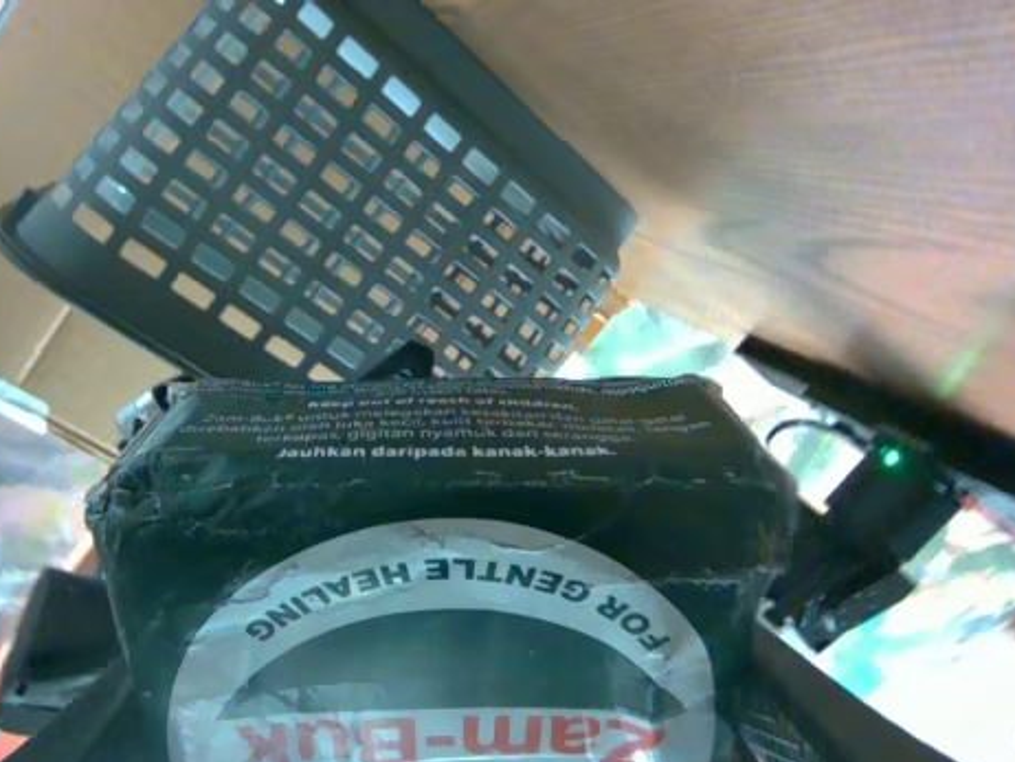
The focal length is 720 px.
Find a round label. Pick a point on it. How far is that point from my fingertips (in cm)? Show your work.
Where the fingertips would meet: at (416, 654), depth ≈ 9.5 cm
Round label: at (447, 646), depth ≈ 6.9 cm
Forward = object depth - fingertip depth = 6.9 - 9.5 = -2.6 cm
Right of the fingertips ≈ 0.3 cm
Down from the fingertips ≈ -1.0 cm
Total distance = √(forward² + right² + down²) = √((-2.6)² + 0.3² + (-1.0)²) = 2.8 cm
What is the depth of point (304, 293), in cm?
48.0
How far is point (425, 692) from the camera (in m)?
0.071
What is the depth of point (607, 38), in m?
0.315
